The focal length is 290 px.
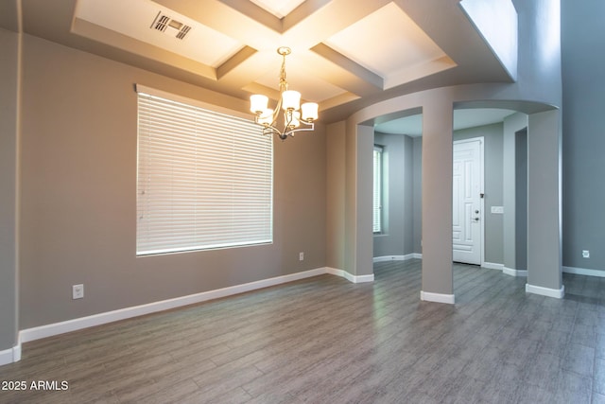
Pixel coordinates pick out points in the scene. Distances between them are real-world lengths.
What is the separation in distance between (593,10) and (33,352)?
29.0 feet

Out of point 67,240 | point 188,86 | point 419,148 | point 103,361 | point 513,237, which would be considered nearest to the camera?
point 103,361

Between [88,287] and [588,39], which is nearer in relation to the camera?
[88,287]

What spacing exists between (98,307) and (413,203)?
5906 millimetres

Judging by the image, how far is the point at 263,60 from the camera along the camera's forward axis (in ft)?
9.49

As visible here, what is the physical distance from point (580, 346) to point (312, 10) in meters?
3.52

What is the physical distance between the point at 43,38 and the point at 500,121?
6.50m

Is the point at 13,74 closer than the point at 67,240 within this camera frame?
Yes

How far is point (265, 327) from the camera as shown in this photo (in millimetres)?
2777

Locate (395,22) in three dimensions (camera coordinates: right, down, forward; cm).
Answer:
(81, -156, 249)

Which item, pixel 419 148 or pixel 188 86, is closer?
pixel 188 86

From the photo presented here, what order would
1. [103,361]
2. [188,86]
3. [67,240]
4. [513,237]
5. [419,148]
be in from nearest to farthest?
[103,361], [67,240], [188,86], [513,237], [419,148]

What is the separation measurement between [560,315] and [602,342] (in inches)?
24.8

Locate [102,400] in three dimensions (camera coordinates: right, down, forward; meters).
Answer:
(-1.21, 1.20, 1.73)

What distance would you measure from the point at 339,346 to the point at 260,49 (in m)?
2.74

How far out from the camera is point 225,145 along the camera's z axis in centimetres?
377

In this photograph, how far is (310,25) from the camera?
91.5 inches

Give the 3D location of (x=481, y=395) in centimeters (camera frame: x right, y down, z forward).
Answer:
(112, 121, 180)

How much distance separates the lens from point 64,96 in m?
2.65

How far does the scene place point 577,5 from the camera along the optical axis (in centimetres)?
508

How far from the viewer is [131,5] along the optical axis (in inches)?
89.8

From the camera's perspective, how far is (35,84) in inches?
99.0

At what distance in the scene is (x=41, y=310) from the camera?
2.53 meters
